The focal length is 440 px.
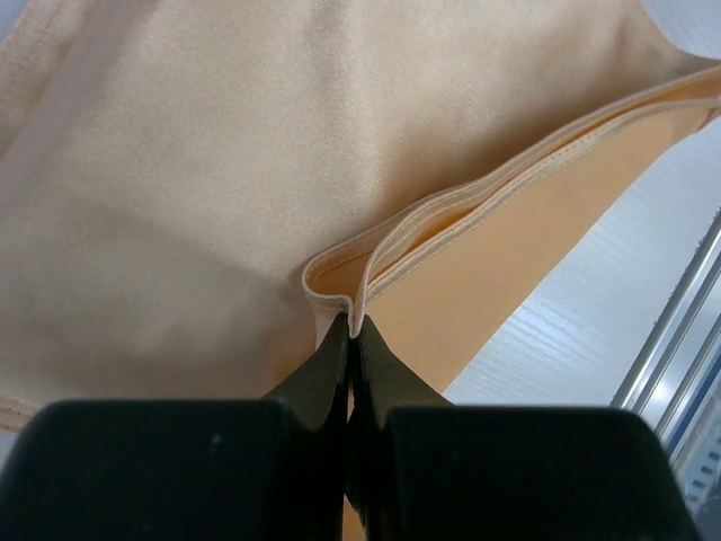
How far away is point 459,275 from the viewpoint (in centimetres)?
17.9

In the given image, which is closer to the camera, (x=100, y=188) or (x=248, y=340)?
(x=100, y=188)

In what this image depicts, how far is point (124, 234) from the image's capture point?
5.49 inches

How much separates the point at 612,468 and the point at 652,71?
227 mm

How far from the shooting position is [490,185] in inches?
6.62

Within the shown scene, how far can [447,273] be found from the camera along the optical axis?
0.176 metres

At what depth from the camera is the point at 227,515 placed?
0.096 feet

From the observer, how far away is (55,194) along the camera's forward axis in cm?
13.0

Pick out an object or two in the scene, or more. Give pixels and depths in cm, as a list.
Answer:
- metal rail (676,327): 25.7 cm

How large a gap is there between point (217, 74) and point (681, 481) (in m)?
0.359

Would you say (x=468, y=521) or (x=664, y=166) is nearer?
(x=468, y=521)

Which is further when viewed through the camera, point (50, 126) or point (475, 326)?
point (475, 326)

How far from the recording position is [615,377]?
24.7 centimetres

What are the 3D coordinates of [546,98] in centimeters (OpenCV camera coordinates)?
(7.7, -7.3, 18.3)

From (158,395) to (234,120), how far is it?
98 mm

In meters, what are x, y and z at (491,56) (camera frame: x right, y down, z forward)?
(0.051, -0.084, 0.171)

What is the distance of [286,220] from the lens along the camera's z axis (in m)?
0.156

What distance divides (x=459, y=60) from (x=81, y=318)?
16.1 cm
